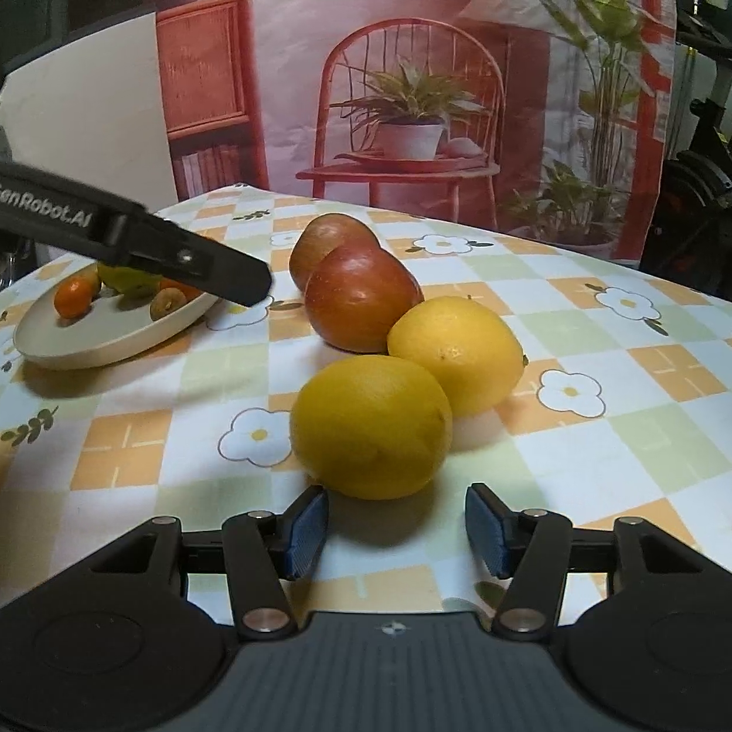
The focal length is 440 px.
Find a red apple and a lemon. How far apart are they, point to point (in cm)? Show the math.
Red apple: at (361, 289), depth ~ 21.7 cm
Lemon: at (371, 419), depth ~ 12.6 cm
Difference in the image plane ~ 5.9 cm
Depth difference = 21.7 - 12.6 = 9.1 cm
Total distance = sqrt(difference in the image plane**2 + depth difference**2) = sqrt(5.9**2 + 9.1**2) = 10.8 cm
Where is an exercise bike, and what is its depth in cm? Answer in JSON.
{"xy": [707, 236], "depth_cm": 91.2}
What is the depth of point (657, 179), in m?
0.948
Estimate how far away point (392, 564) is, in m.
0.150
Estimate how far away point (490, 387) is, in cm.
18.2
